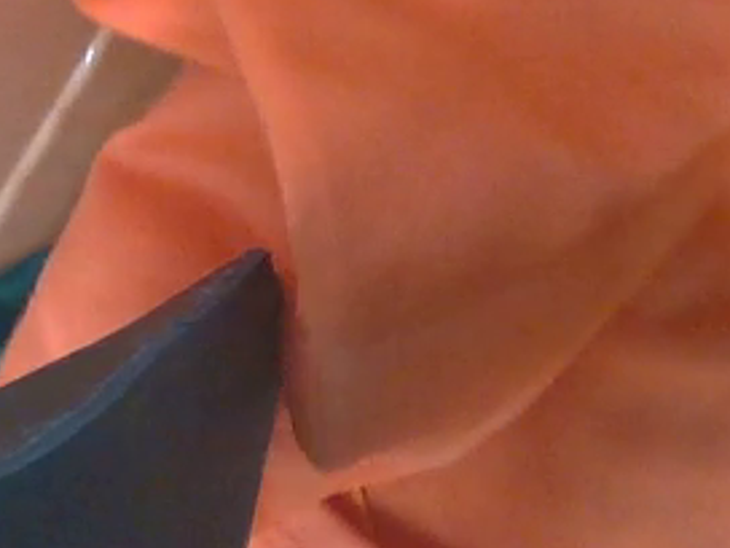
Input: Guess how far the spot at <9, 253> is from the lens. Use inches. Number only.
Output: 8.6
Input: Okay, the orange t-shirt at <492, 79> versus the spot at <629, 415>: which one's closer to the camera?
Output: orange t-shirt at <492, 79>
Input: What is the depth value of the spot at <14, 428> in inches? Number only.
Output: 3.7
